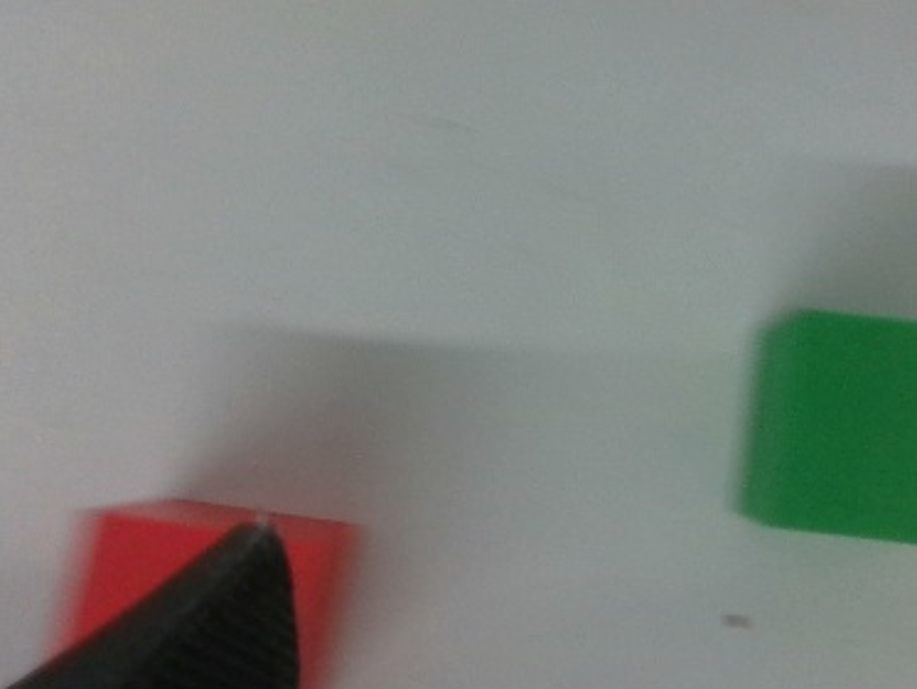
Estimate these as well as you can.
Q: If the red cube at pixel (148, 537) drifted to the left in the image, would it gain clearance from the green cube at pixel (873, 446)?
A: yes
Q: Which side of the red cube at pixel (148, 537), left or right in the camera view, faces away from the green cube at pixel (873, 446)?
A: left
